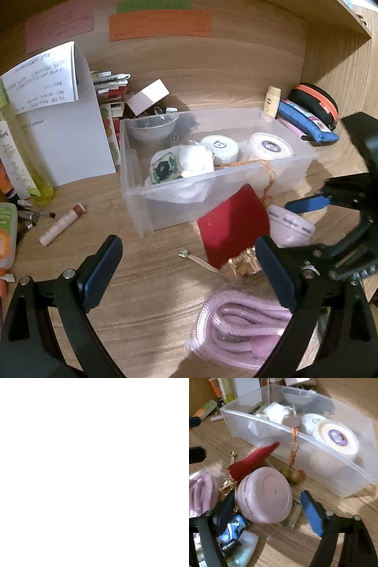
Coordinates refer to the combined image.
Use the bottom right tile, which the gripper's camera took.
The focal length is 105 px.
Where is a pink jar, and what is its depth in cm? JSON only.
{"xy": [265, 495], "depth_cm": 9.1}
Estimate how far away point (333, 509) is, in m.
0.119
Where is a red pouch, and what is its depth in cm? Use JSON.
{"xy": [253, 461], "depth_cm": 11.4}
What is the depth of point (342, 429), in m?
0.111
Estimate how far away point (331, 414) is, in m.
0.182
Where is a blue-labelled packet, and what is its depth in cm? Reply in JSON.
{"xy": [234, 527], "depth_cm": 11.4}
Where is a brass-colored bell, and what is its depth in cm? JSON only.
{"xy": [292, 476], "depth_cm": 14.1}
